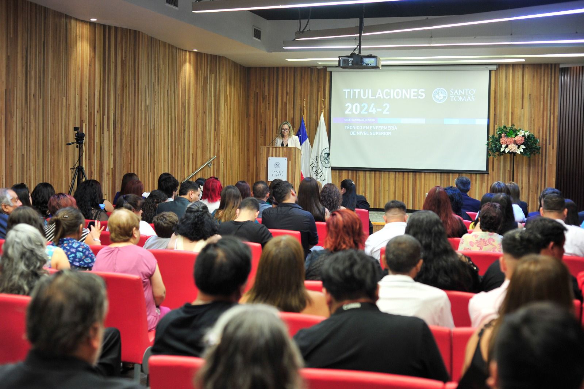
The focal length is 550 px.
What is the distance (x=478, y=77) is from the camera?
1234 cm

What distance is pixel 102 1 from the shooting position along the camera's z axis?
7.72m

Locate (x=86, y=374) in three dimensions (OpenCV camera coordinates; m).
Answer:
(-0.51, 0.44, 1.35)

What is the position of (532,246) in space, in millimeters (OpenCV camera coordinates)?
(1243, 270, 2834)

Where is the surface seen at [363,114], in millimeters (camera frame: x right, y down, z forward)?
(1703, -1889, 13008)

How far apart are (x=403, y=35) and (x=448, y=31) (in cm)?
90

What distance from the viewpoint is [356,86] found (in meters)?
13.0

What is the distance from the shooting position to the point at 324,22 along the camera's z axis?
38.9ft

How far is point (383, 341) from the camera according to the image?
1937 mm

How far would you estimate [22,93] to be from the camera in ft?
24.9

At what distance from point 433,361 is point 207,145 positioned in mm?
10573

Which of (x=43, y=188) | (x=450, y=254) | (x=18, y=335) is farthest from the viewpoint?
(x=43, y=188)

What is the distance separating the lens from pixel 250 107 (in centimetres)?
1376

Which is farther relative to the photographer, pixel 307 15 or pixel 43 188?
pixel 307 15

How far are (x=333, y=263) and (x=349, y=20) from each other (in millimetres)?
10380

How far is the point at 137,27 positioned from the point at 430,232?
7.70 meters

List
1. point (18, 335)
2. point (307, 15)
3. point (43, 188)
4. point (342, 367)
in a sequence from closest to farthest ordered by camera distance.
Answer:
point (342, 367), point (18, 335), point (43, 188), point (307, 15)

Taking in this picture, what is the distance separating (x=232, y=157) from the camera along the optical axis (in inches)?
522

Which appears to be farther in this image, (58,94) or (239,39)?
(239,39)

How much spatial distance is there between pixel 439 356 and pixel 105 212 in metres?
4.93

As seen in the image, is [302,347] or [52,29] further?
[52,29]

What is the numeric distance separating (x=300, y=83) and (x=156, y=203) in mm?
8099

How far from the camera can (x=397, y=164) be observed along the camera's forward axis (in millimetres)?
12891
